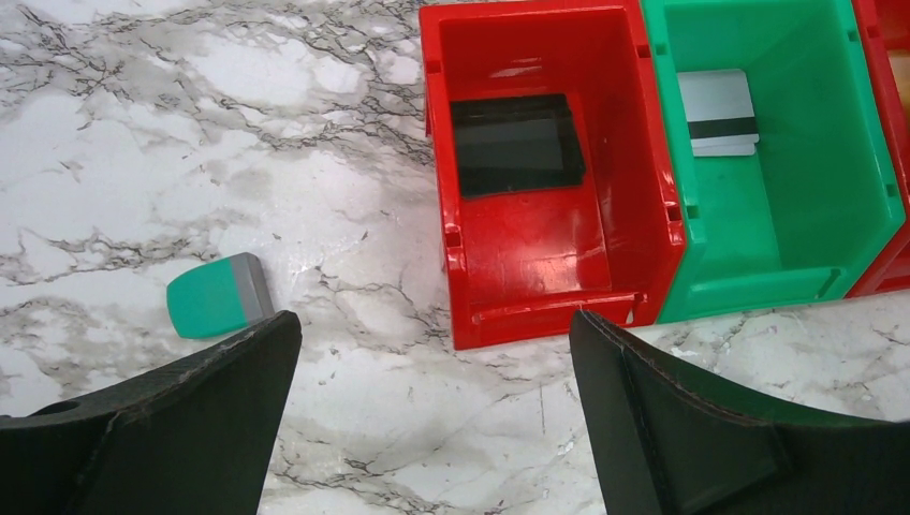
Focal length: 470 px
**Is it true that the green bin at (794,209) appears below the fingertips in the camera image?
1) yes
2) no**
2) no

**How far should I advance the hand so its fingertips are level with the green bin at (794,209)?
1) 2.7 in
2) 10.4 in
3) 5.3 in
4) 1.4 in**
3) 5.3 in

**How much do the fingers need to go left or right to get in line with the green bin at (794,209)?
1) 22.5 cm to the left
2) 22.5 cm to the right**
2) 22.5 cm to the right

